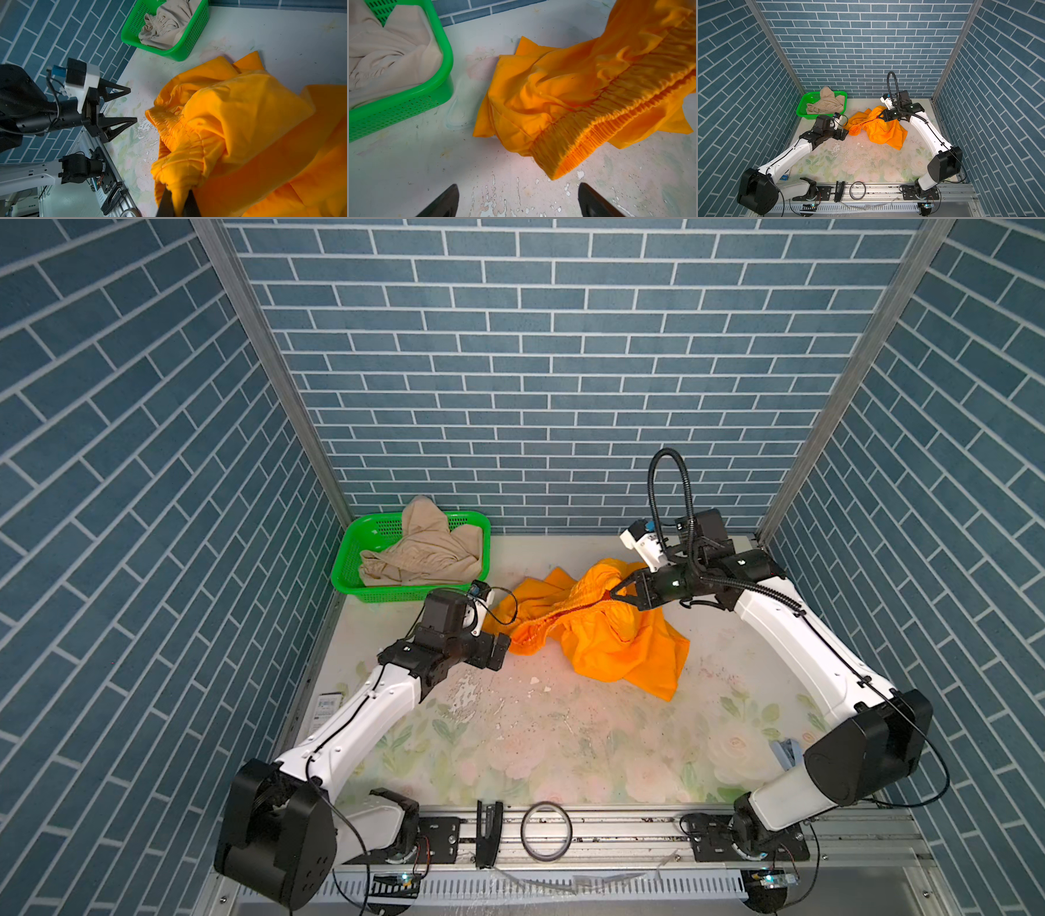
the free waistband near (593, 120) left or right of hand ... Right
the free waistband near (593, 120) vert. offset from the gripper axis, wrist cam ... Up: 1 inch
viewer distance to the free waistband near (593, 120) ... 5 inches
